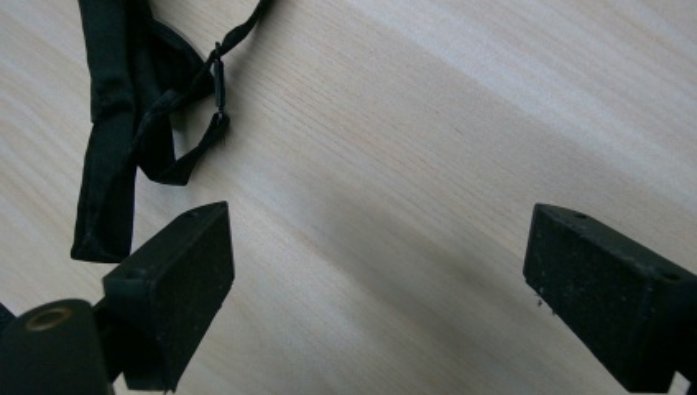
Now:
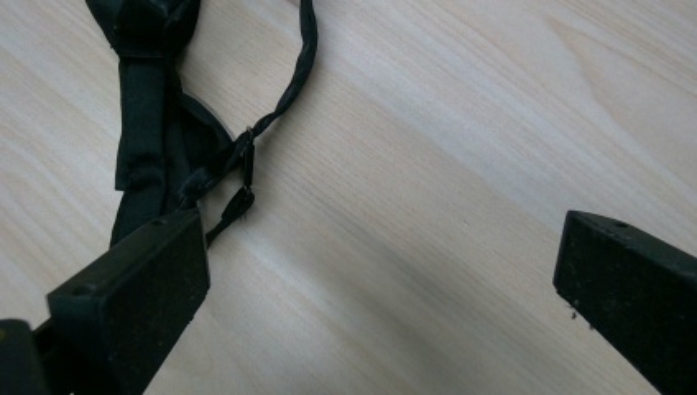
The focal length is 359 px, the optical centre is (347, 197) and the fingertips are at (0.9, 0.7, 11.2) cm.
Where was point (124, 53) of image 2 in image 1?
out of view
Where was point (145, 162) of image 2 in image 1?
[114, 87]
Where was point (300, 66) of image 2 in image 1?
out of view
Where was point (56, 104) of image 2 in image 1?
[36, 47]
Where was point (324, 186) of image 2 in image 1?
[304, 105]
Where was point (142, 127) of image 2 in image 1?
[105, 50]
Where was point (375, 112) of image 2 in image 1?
[353, 20]
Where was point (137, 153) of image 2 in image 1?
[105, 79]
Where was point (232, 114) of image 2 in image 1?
[205, 38]
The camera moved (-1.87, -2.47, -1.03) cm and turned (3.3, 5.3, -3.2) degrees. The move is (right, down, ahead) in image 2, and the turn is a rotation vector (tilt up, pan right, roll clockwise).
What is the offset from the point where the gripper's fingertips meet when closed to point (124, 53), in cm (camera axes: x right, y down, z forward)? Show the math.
In image 1: out of view, so can't triangulate
Depth by eye ≈ 14.2 cm
Right of the camera ≈ -9.0 cm
Down from the camera ≈ -5.7 cm
Offset = (right, down, depth) - fingertips = (-9.0, -5.7, 14.2) - (0.9, 0.7, 11.2) = (-9.9, -6.4, 3.0) cm
Between the fingers? no
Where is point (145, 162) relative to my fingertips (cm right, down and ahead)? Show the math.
In image 1: (114, 87)
Lens distortion: small
Corrected for the turn = (114, 87) rotated by (-3.3, -5.3, 3.2) degrees = (75, 88)
Parallax in y = 88 - 162 = -74 px
Pixels from centre = 88 - 197 = -109 px
Depth = (focal length * move down - pixels from centre * move ahead) / parallax = (359 * (-2.47) - (-109) * (-1.03)) / (-74) = (-886.73 - 112.27) / (-74) = -999 / (-74) = 13.5 cm
Right of the camera = (x - centre x) * depth / focal length = (145 - 347) * 13.5 / 359 = -7.6 cm
Down from the camera = (y - centre y) * depth / focal length = (162 - 197) * 13.5 / 359 = -1.3 cm
Offset = (right, down, depth) - fingertips = (-7.6, -1.3, 13.5) - (0.9, 0.7, 11.2) = (-8.5, -2.0, 2.3) cm
Between the fingers? no
